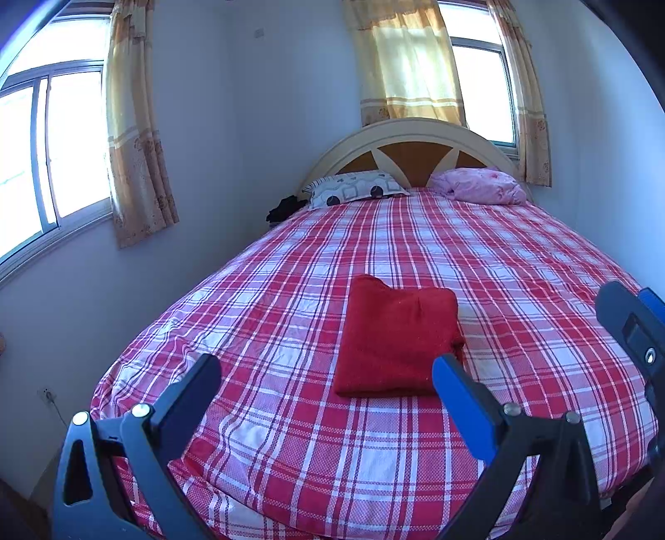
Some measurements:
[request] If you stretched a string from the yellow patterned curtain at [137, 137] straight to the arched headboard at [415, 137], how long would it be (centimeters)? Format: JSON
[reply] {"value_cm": 179.1}
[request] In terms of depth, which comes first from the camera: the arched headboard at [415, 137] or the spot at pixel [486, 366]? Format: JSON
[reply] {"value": "spot at pixel [486, 366]"}
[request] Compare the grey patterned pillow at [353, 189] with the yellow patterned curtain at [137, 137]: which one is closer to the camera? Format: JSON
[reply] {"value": "yellow patterned curtain"}
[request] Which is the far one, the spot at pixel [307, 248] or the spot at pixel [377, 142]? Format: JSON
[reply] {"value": "spot at pixel [377, 142]"}
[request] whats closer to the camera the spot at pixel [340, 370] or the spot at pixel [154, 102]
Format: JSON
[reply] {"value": "spot at pixel [340, 370]"}
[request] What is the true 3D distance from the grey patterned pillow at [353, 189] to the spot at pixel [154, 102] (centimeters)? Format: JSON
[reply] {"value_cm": 140.4}
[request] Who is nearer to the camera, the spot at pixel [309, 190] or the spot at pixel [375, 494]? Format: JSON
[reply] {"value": "spot at pixel [375, 494]"}
